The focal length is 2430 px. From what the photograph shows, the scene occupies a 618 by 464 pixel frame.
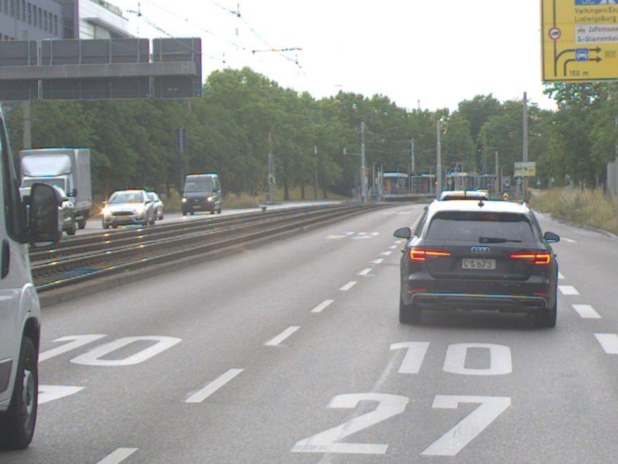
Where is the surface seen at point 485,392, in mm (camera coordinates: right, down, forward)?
(1379, 1247, 18984)

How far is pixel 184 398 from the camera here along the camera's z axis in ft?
59.2

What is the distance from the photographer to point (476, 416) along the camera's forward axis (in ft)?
56.0

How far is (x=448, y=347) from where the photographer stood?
2360 centimetres

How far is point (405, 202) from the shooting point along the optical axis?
26.2 metres

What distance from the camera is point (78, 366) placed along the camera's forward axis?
67.5 ft

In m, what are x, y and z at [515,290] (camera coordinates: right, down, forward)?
(2.22, 0.62, 26.05)

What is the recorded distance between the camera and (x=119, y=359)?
21501 mm

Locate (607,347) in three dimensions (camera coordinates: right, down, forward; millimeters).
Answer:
(2959, 1134, 23934)

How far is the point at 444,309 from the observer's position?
87.5ft

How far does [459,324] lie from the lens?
2719 cm

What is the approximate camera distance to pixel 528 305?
85.3 ft
